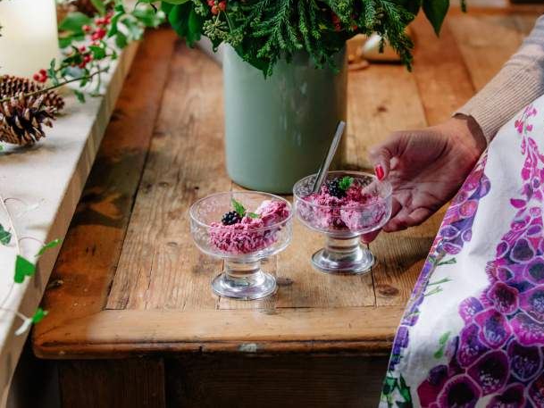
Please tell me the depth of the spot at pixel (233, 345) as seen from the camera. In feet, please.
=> 4.1ft
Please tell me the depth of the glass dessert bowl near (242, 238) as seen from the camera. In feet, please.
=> 4.2ft
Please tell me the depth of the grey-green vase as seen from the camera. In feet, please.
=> 4.8ft
